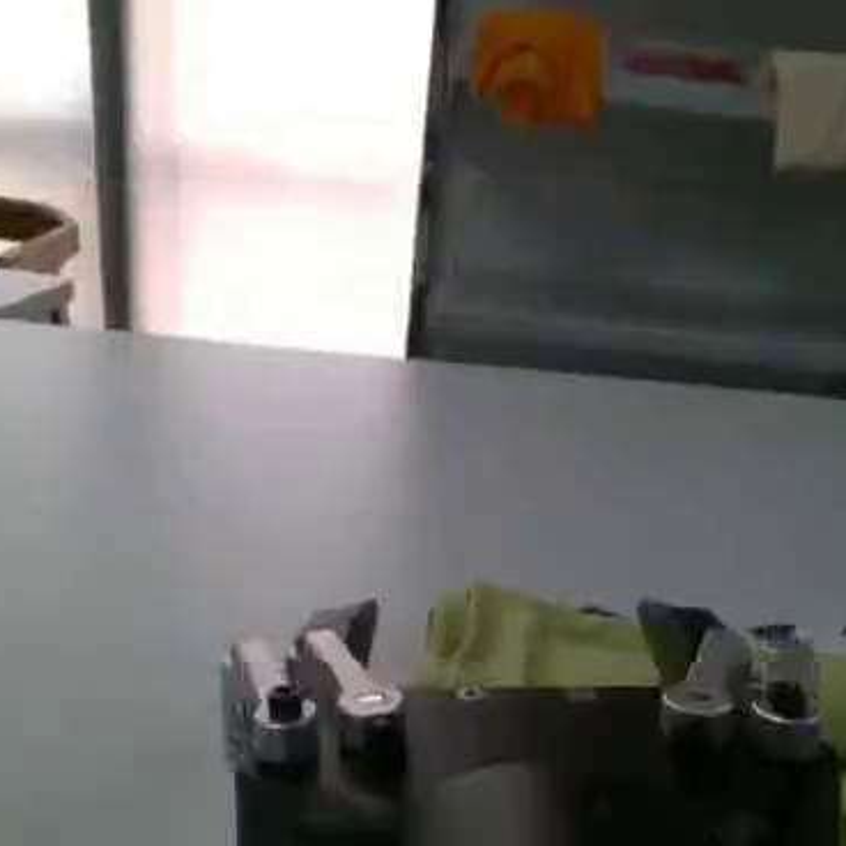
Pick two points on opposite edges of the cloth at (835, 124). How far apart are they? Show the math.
Real size ≈ 16.0 cm
Edges: (835, 54), (835, 168)
Size in pixels = 168 − 54 = 114 px
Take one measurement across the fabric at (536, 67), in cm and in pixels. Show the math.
Real size ≈ 18.1 cm
Edges: (472, 67), (601, 67)
Size in pixels = 601 − 472 = 129 px
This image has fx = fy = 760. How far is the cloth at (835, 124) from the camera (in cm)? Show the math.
Distance = focal length × real size / size in pixels = 760 × 16.0 / 114 = 106.7 cm
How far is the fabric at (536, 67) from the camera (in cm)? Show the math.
Distance = focal length × real size / size in pixels = 760 × 18.1 / 129 = 106.6 cm
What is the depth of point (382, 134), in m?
1.623
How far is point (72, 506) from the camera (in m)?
0.346
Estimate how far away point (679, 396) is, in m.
0.626
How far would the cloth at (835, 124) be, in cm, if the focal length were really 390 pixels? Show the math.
Distance = focal length × real size / size in pixels = 390 × 16.0 / 114 = 54.7 cm
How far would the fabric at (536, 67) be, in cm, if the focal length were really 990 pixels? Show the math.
Distance = focal length × real size / size in pixels = 990 × 18.1 / 129 = 138.9 cm
